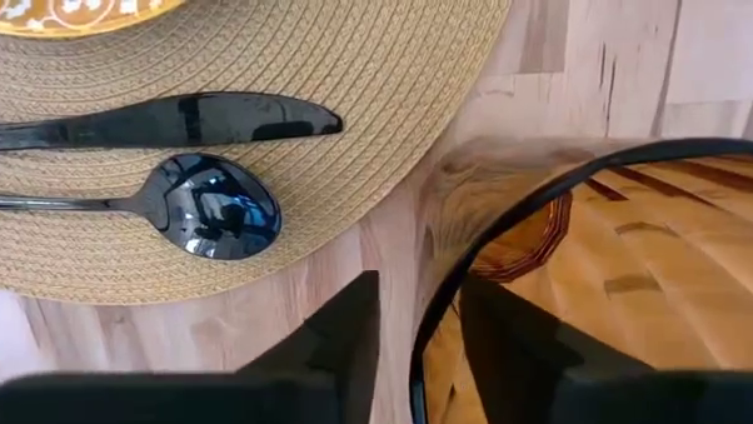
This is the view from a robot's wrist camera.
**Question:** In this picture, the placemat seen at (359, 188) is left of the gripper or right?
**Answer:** left

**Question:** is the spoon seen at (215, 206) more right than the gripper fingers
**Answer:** no

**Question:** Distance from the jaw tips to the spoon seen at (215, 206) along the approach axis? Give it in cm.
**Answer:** 5.3

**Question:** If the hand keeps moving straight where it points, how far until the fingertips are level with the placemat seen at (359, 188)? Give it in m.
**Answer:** 0.074

